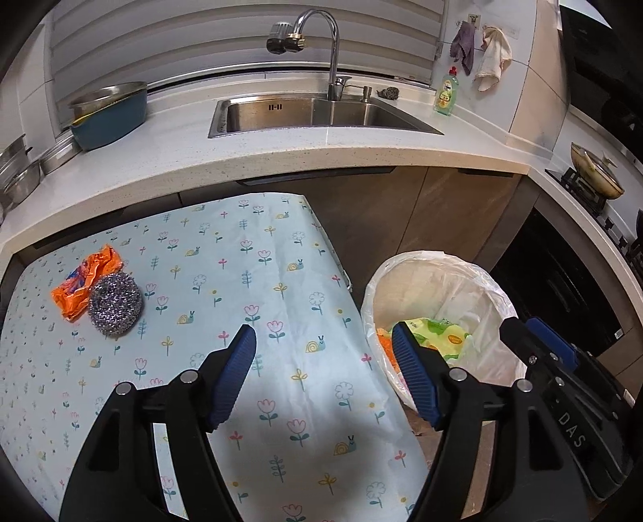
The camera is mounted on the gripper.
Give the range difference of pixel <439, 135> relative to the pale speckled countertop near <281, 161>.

16.1 centimetres

